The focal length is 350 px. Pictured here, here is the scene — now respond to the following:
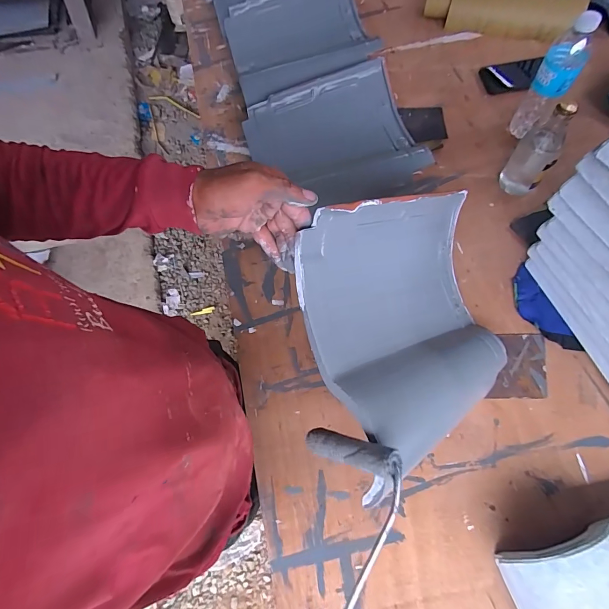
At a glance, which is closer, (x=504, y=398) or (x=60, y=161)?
(x=60, y=161)

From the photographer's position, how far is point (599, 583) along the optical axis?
0.38 m

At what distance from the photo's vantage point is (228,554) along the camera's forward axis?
1131mm

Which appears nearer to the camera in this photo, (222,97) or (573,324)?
(573,324)

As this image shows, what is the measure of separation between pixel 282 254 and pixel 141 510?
266 mm

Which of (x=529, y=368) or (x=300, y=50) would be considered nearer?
(x=529, y=368)

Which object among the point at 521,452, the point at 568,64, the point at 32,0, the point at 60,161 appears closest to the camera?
the point at 60,161

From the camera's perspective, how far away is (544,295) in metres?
0.58

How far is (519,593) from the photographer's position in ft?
1.38

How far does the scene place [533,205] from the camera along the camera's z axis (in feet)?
2.14

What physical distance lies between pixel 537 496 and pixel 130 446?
0.53 m

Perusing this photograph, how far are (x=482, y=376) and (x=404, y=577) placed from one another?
0.929 ft

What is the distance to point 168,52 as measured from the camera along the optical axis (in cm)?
200.2

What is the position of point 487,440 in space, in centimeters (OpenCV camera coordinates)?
(26.7, 19.7, 52.1)

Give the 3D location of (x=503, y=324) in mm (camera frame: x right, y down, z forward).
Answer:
(323, 32, 576)

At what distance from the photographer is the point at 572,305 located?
0.53m

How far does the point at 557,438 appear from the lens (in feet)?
1.68

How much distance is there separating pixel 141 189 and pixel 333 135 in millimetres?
564

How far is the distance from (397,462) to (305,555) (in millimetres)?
282

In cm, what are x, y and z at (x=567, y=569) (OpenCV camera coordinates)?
(28.4, 28.6, 38.9)

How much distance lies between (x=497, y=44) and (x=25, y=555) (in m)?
1.13

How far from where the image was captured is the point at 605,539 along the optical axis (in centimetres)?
40.4

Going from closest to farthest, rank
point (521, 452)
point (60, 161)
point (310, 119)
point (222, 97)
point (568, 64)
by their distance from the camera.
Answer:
point (60, 161) < point (521, 452) < point (568, 64) < point (310, 119) < point (222, 97)
